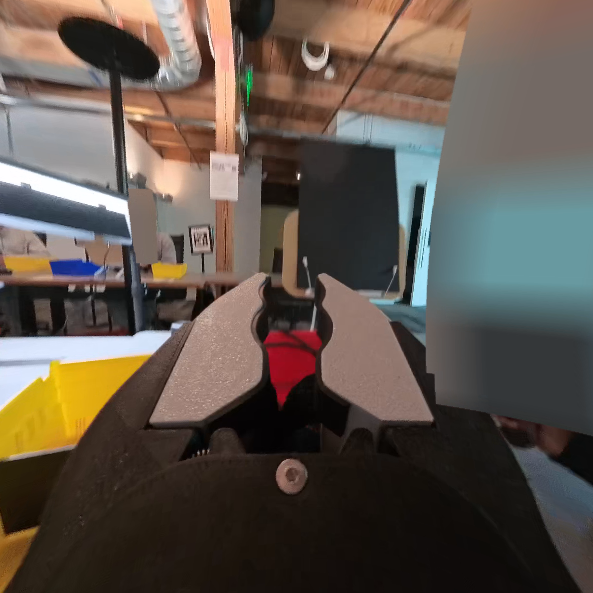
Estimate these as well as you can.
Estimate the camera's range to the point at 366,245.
~0.72 meters
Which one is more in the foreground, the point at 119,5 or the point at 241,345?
the point at 241,345
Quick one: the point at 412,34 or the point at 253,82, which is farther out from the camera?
the point at 253,82
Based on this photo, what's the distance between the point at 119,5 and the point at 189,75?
~0.73 meters
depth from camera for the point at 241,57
~2.89 meters
